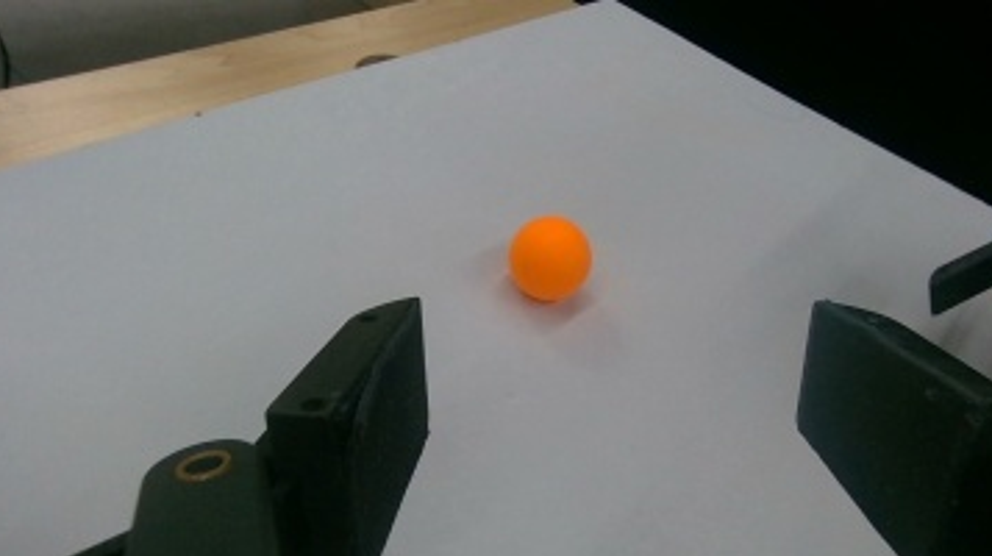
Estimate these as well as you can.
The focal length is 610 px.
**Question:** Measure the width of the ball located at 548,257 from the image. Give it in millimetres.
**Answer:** 41 millimeters

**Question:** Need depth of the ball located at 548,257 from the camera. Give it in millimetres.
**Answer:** 279 millimeters

